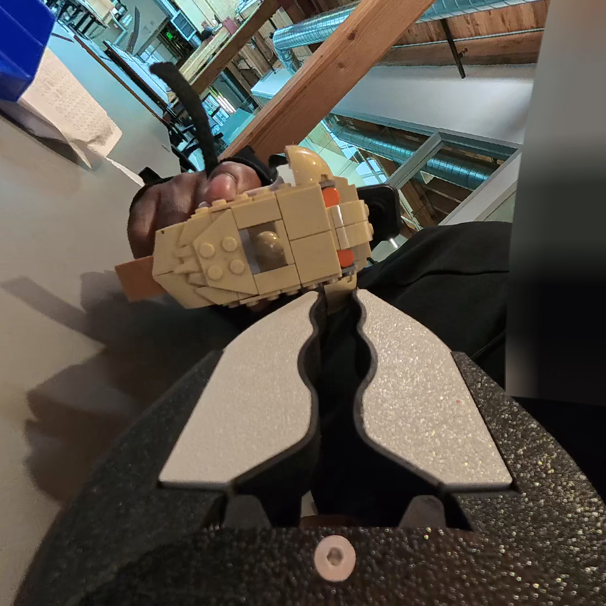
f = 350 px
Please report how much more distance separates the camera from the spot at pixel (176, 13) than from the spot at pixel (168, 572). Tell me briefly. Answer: Around 213.4 inches deeper.
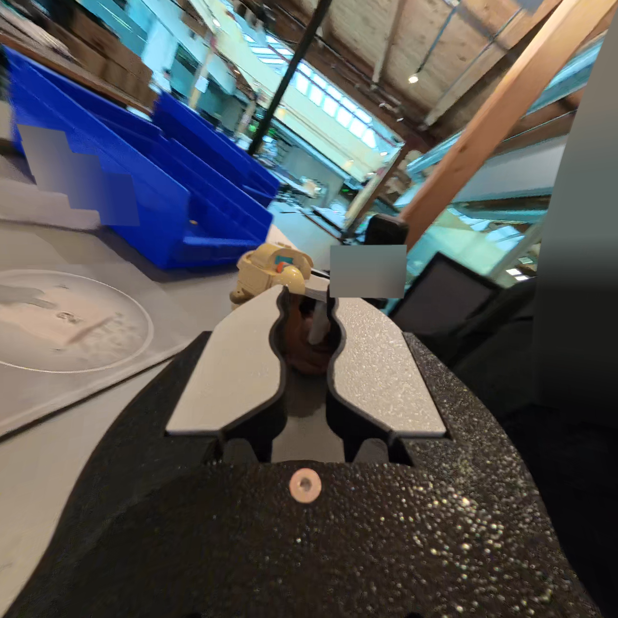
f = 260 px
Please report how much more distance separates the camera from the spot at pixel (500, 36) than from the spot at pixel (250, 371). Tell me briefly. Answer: Around 100.5 inches deeper.
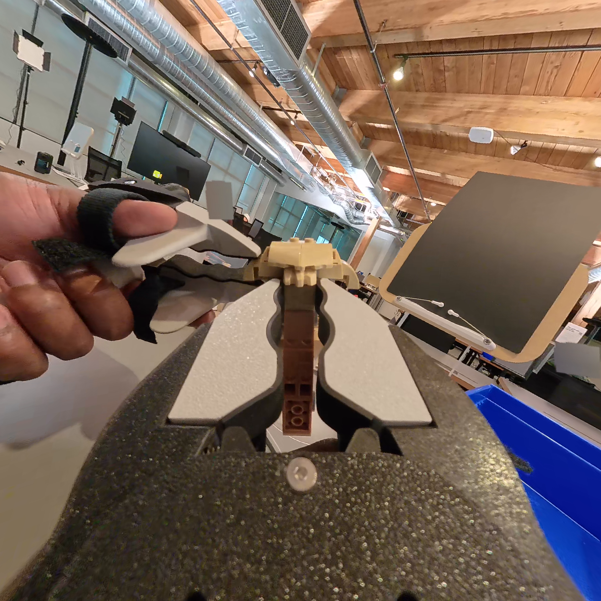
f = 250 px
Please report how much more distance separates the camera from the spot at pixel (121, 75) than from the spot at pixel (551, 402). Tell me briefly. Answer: Around 117.8 inches deeper.
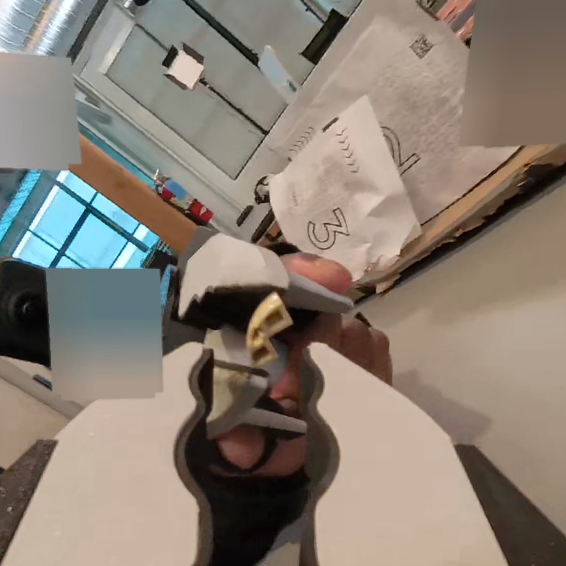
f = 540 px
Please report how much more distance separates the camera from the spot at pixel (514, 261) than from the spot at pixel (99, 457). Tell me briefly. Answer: Around 9.3 inches deeper.
